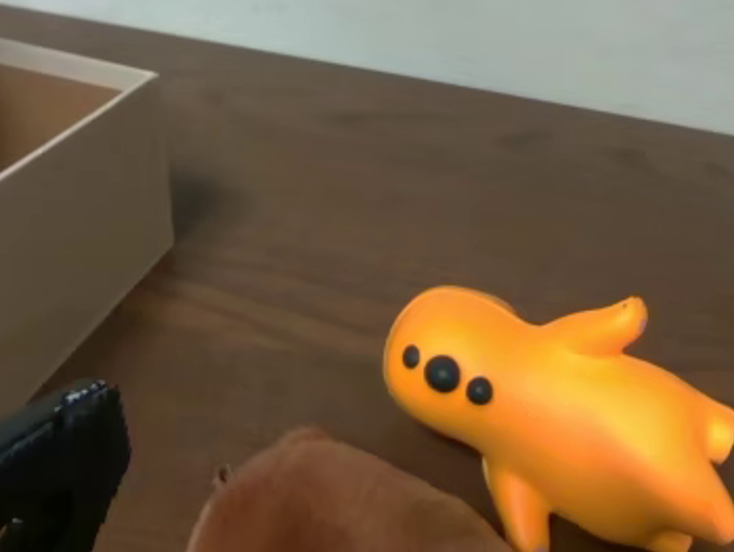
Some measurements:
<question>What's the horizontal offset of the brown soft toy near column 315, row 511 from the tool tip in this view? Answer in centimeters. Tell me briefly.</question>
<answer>Something like 3.5 cm to the left.</answer>
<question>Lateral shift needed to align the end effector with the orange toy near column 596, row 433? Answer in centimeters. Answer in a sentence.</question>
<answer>I'd say 5.4 cm to the right.</answer>
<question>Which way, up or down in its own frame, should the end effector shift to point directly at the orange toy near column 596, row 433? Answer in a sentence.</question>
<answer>The gripper should go down.</answer>
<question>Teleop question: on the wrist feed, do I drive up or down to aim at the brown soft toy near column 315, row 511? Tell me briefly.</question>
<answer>Down, toward the brown soft toy near column 315, row 511.</answer>
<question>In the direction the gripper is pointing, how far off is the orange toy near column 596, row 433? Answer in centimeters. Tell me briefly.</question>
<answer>Close to 10.8 cm.</answer>
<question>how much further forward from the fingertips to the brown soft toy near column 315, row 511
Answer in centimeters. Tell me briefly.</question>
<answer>6.6 cm along the approach axis.</answer>
